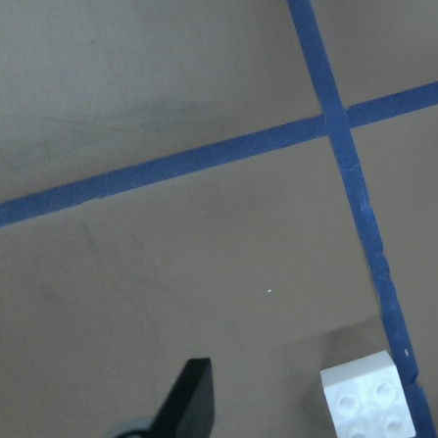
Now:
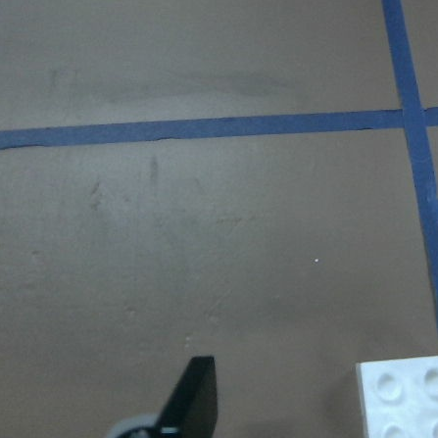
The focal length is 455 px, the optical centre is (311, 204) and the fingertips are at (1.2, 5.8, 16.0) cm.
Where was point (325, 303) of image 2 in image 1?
[285, 326]
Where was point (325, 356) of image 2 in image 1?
[294, 370]
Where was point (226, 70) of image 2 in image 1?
[128, 104]
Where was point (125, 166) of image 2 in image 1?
[57, 237]
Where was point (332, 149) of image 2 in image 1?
[261, 174]
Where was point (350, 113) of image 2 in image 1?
[272, 129]
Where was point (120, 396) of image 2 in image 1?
out of view
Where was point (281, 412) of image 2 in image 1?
[266, 421]
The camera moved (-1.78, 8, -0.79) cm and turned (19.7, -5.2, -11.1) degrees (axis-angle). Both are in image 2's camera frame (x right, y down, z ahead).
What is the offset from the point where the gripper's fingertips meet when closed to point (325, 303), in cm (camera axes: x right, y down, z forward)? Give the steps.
In image 1: (285, 326)
Lens distortion: small
Without the rotation = (285, 326) rotated by (-19.7, 5.2, 11.1) degrees = (282, 512)
Disparity in y = 512 - 303 = 209 px
Pixels from centre = 512 - 204 = 308 px
Depth = (focal length × move down - pixels from centre × move ahead) / disparity = (455 × 8 - 308 × (-0.79)) / 209 = (3640 - (-243.32)) / 209 = 3883.32 / 209 = 18.6 cm
Right of the camera = (x - centre x) × depth / focal length = (325 - 311) × 18.6 / 455 = 0.6 cm
Down from the camera = (y - centre y) × depth / focal length = (303 - 204) × 18.6 / 455 = 4.0 cm
Offset = (right, down, depth) - fingertips = (0.6, 4.0, 18.6) - (1.2, 5.8, 16.0) = (-0.6, -1.8, 2.6) cm
Between the fingers? no
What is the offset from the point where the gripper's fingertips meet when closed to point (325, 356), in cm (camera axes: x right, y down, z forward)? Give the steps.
In image 1: (294, 370)
Lens distortion: small
Without the rotation = (294, 370) rotated by (-19.7, 5.2, 11.1) degrees = (280, 576)
Disparity in y = 576 - 356 = 220 px
Pixels from centre = 576 - 204 = 372 px
Depth = (focal length × move down - pixels from centre × move ahead) / disparity = (455 × 8 - 372 × (-0.79)) / 220 = (3640 - (-293.88)) / 220 = 3933.88 / 220 = 17.9 cm
Right of the camera = (x - centre x) × depth / focal length = (325 - 311) × 17.9 / 455 = 0.6 cm
Down from the camera = (y - centre y) × depth / focal length = (356 - 204) × 17.9 / 455 = 6.0 cm
Offset = (right, down, depth) - fingertips = (0.6, 6.0, 17.9) - (1.2, 5.8, 16.0) = (-0.6, 0.2, 1.9) cm
Between the fingers? no
